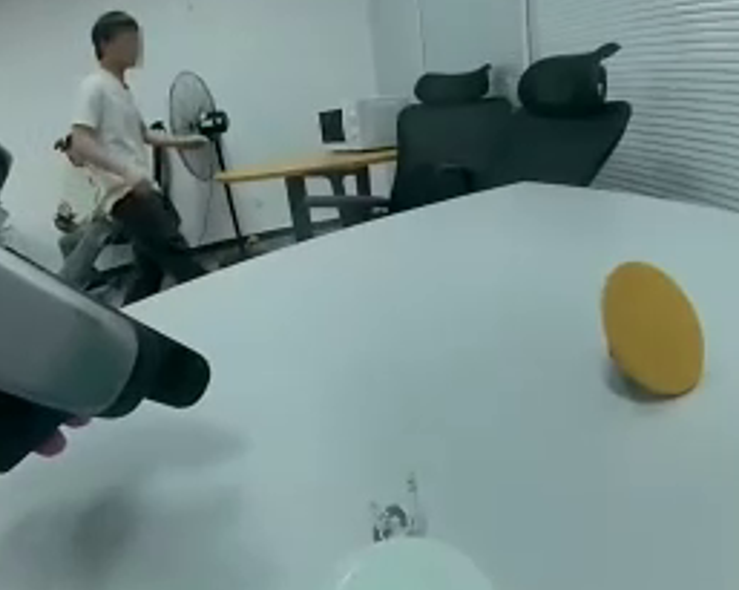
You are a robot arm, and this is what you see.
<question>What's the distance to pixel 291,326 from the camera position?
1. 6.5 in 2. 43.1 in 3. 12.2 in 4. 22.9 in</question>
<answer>3</answer>
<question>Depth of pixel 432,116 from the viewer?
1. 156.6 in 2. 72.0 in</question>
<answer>2</answer>
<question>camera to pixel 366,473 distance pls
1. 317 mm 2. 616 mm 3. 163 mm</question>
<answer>3</answer>
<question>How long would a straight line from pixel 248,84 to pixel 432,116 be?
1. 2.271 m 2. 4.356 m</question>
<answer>1</answer>
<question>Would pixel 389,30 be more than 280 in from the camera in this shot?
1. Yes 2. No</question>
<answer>2</answer>
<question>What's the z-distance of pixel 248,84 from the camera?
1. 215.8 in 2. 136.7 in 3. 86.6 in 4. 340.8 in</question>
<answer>2</answer>
